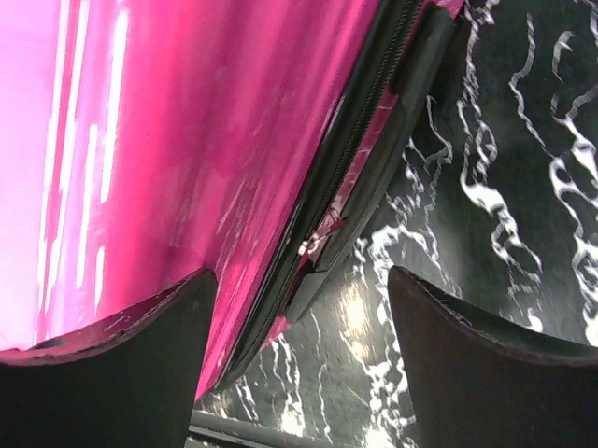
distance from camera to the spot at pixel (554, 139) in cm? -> Roughly 23.5 centimeters.
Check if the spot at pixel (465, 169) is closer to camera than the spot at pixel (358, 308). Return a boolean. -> True
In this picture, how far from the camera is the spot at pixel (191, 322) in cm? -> That's 11.9 centimeters.
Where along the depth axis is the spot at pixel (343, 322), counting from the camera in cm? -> The depth is 33.6 centimeters.
